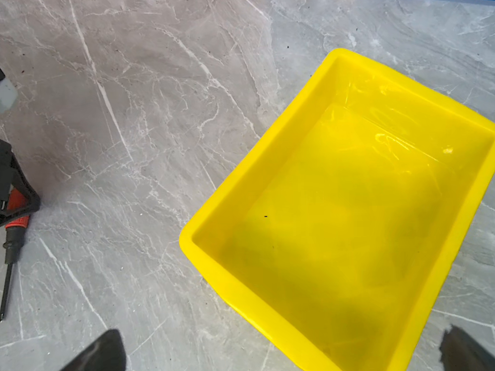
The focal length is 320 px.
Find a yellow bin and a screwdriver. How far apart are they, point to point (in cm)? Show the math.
Yellow bin: pixel (323, 239), depth: about 31.5 cm
Screwdriver: pixel (15, 227), depth: about 32.2 cm
Difference in the image plane: about 30.8 cm
Depth difference = 32.2 - 31.5 = 0.7 cm
Straight-line distance = sqrt(difference in the image plane^2 + depth difference^2) = sqrt(30.8^2 + 0.7^2) = 30.8 cm
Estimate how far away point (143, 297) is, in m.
0.301
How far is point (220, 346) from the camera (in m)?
0.280
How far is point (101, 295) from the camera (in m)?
0.303
